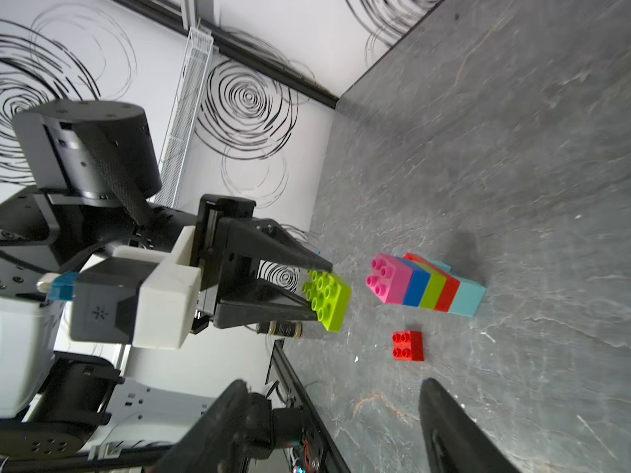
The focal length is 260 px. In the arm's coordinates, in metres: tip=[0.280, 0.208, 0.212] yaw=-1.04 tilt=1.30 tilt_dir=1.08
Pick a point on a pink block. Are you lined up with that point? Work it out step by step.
Pink block: pixel (387, 278)
Where the gripper would land if it went straight down: (605, 390)
Error right in the picture ≈ -0.075 m
Error up in the picture ≈ 0.078 m
Picture right, in the arm's axes = (cos(yaw), sin(yaw)) = (cos(-1.04), sin(-1.04)) = (0.506, -0.862)
Picture up, in the arm's axes = (-sin(yaw), cos(yaw)) = (0.862, 0.506)
Move = error right × picture right + error up × picture up = -0.075 × (0.506, -0.862) + 0.078 × (0.862, 0.506) = (0.029, 0.104) m
Goal = tip + move = (0.280, 0.208) + (0.029, 0.104) = (0.309, 0.312) m
Length of the move = √(0.029² + 0.104²) = 0.108 m
Lined up (within 0.02 m)? 0.108 ≥ 0.02, so no
